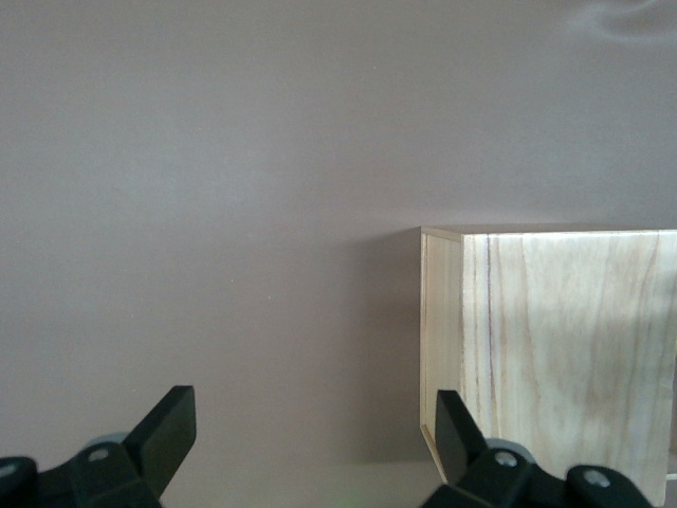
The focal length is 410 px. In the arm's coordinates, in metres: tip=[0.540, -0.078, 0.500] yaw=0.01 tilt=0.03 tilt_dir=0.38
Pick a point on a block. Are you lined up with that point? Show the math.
Block: at (548, 322)
Going straight down, the gripper lands at: (327, 272)
Offset right in the image ≈ 0.256 m
Offset up in the image ≈ -0.041 m
Image right, in the arm's axes = (cos(yaw), sin(yaw)) = (cos(0.01), sin(0.01)) = (1.000, 0.010)
Image up, in the arm's axes = (-sin(yaw), cos(yaw)) = (-0.010, 1.000)
Move = offset right * image right + offset up * image up = 0.256 * (1.000, 0.010) + (-0.041) * (-0.010, 1.000) = (0.256, -0.038) m
Goal = tip + move = (0.540, -0.078) + (0.256, -0.038) = (0.796, -0.116) m
Length of the move = sqrt(0.256^2 + (-0.038)^2) = 0.259 m
Lined up (within 0.02 m)? 0.259 >= 0.02, so no
